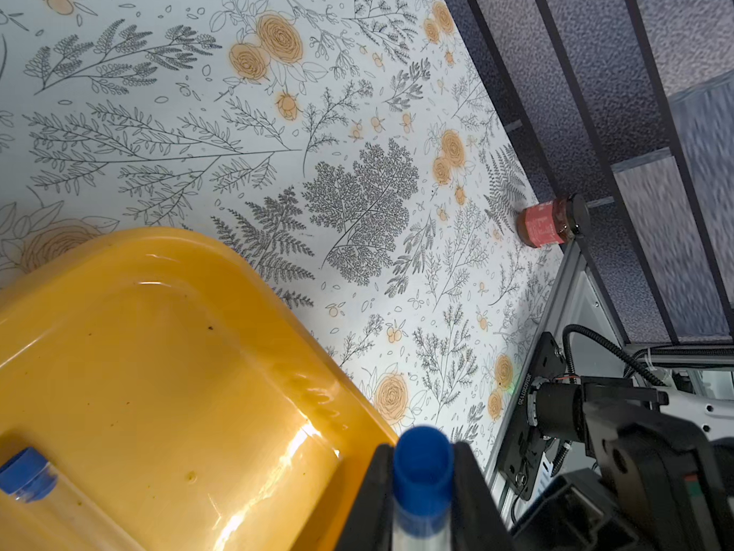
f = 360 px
**Question:** Could you tell me the width of the red-labelled jar?
**Answer:** 5.4 centimeters

**Question:** Tell me the distance between the red-labelled jar at (553, 221) and the outer tube at (424, 454).
**Answer:** 43.8 centimeters

